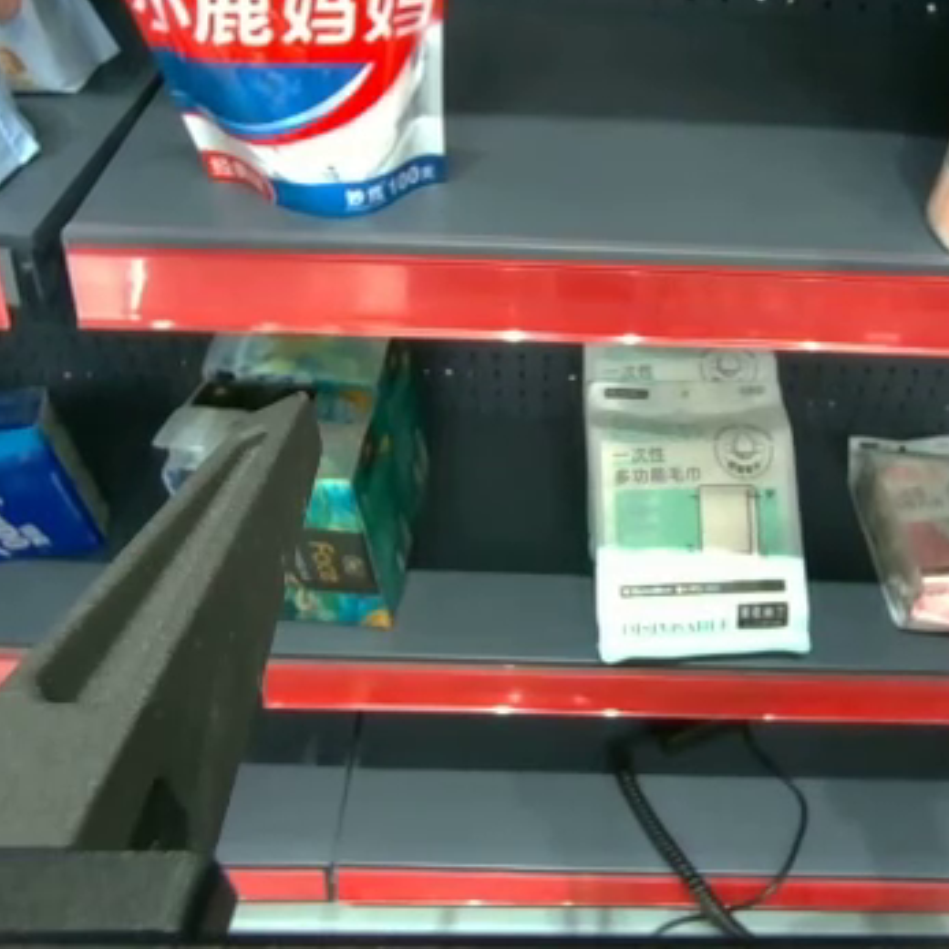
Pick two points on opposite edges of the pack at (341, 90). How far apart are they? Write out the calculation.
Physical span ≈ 12.5 cm
Edges: (170, 90), (441, 90)
Span in pixels = 441 − 170 = 271 px
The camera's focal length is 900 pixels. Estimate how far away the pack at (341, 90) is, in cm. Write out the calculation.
Depth = focal length × physical span ÷ span in pixels = 900 × 12.5 ÷ 271 = 41.5 cm
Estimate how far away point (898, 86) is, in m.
0.570
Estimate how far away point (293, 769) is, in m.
0.975
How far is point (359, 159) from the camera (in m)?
0.426
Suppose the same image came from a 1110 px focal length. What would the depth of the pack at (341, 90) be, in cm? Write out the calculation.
Depth = focal length × physical span ÷ span in pixels = 1110 × 12.5 ÷ 271 = 51.2 cm
